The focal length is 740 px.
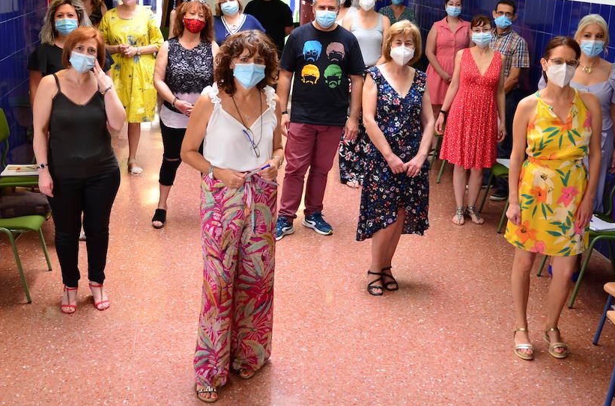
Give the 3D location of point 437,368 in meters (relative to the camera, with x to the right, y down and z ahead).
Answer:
(0.66, 0.84, 3.86)

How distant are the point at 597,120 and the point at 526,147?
361 mm

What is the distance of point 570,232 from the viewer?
379 centimetres

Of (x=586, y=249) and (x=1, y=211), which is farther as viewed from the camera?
(x=586, y=249)

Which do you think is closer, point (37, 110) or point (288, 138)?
point (37, 110)

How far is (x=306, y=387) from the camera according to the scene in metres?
3.62

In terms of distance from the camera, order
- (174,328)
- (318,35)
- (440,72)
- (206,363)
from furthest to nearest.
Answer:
(440,72) > (318,35) > (174,328) > (206,363)

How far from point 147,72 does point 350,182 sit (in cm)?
209

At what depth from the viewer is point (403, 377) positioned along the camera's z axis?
3.76 metres

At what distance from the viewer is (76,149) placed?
3.80m

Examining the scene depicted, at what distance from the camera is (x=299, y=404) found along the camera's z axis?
3.49 metres

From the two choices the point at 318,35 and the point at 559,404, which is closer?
the point at 559,404

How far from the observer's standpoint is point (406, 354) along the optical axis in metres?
3.98

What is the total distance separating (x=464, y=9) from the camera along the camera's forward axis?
8.10 metres

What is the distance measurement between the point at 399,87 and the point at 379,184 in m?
0.58

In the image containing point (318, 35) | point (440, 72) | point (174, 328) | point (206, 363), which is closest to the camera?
point (206, 363)

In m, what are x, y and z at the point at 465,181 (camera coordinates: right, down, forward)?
(1.33, -0.19, 6.33)

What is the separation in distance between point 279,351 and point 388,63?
1745 millimetres

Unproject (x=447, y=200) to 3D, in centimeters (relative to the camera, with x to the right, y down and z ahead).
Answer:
(122, -3, 656)

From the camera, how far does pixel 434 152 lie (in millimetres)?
8063

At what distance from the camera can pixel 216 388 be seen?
3.52m

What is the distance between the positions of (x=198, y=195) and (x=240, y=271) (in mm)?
3080

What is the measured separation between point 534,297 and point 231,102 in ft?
8.30
